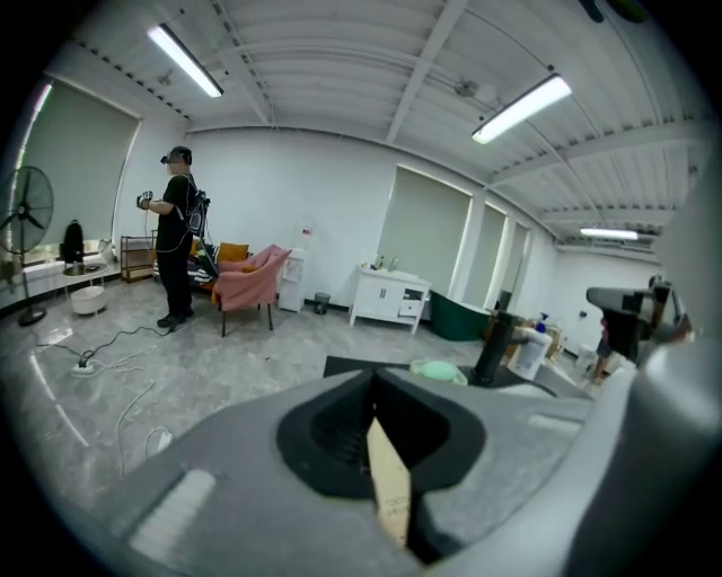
camera-to-surface at 353,203 distance: 2.3 m.
the surface at 489,207 depth value: 2.6 m.
the surface at 495,157 z distance from camera: 1.7 m.
the surface at 314,294 observed depth: 2.4 m.
farther one between the surface at 414,174 and the surface at 311,342: The surface at 414,174.
the surface at 433,321 depth value: 2.4 m.
the surface at 489,207 ↔ the surface at 495,157 distance: 1.1 m.
